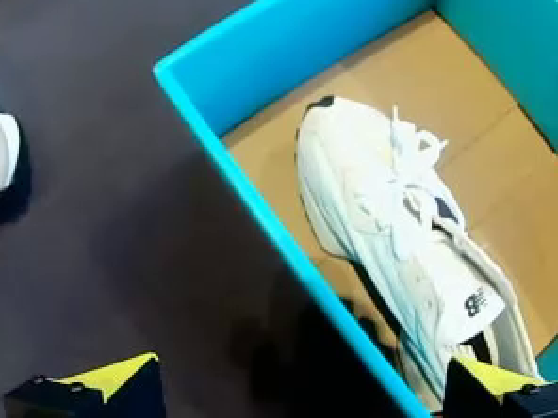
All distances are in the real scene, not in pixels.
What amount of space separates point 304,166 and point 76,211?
23.1 centimetres

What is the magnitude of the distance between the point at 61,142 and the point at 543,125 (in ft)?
1.660

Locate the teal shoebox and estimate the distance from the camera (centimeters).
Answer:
(242, 113), 35.0 centimeters

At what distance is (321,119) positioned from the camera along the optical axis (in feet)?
0.980

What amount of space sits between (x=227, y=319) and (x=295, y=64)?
22.8 centimetres

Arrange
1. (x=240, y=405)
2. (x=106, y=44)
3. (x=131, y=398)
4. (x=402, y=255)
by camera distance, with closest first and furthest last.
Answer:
1. (x=131, y=398)
2. (x=402, y=255)
3. (x=240, y=405)
4. (x=106, y=44)

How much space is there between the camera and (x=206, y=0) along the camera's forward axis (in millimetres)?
401

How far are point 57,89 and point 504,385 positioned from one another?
473 mm

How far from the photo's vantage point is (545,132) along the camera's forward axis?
1.120 ft

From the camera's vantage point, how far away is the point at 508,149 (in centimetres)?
34.7

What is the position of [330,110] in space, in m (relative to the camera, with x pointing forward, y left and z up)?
(0.298, -0.039, 0.077)

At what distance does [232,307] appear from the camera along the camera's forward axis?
33.5 cm

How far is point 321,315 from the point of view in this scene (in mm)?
330

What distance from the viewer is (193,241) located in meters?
0.348

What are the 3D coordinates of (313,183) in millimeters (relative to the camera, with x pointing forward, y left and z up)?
(296, -26, 19)

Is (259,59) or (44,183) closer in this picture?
(259,59)

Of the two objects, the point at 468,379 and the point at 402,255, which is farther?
the point at 402,255

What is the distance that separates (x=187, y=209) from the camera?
354mm
